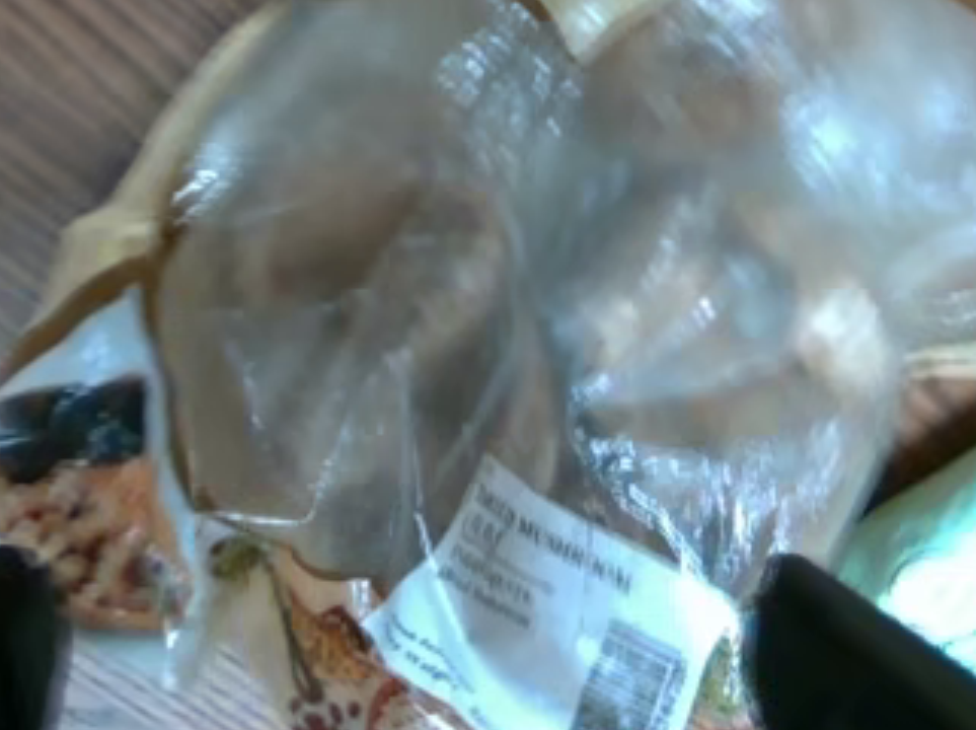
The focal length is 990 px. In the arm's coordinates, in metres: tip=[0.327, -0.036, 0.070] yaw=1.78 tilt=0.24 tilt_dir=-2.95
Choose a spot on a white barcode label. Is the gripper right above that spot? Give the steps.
White barcode label: at (588, 622)
Going straight down, the gripper lands at: (382, 531)
Offset right in the image ≈ 0.023 m
Offset up in the image ≈ -0.010 m
Image right, in the arm's axes = (cos(yaw), sin(yaw)) = (cos(1.78), sin(1.78)) = (-0.208, 0.978)
Image up, in the arm's axes = (-sin(yaw), cos(yaw)) = (-0.978, -0.208)
Move = offset right · image right + offset up · image up = 0.023 · (-0.208, 0.978) + (-0.010) · (-0.978, -0.208) = (0.005, 0.025) m
New position = tip + move = (0.327, -0.036) + (0.005, 0.025) = (0.332, -0.011) m
Length of the move = √(0.005² + 0.025²) = 0.025 m
Lined up (within 0.02 m)? 0.025 ≥ 0.02, so no
